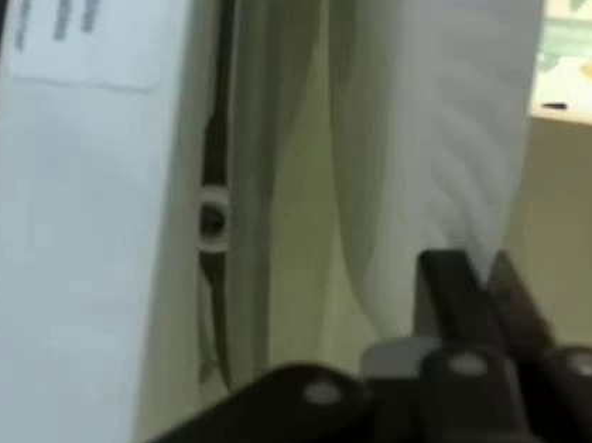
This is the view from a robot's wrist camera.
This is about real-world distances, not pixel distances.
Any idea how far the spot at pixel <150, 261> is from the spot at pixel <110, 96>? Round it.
~3 centimetres.

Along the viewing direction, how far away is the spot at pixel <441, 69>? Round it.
~16 centimetres.

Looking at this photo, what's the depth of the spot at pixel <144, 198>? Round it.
~16 centimetres.

